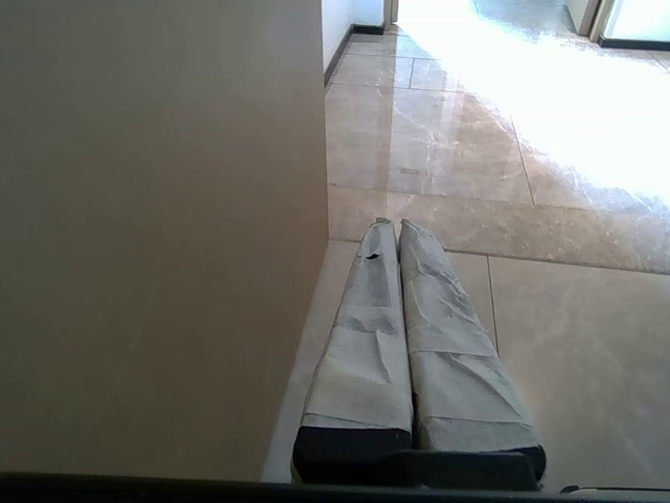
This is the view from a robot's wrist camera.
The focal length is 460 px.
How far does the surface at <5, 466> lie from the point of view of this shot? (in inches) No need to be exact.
9 in.
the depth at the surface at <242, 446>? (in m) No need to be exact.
0.62 m.
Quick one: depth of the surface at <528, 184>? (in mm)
1375 mm.
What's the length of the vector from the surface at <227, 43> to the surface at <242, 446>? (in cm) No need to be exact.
50 cm.
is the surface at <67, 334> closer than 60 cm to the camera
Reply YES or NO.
YES.
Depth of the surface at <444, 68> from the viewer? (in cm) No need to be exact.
215 cm.
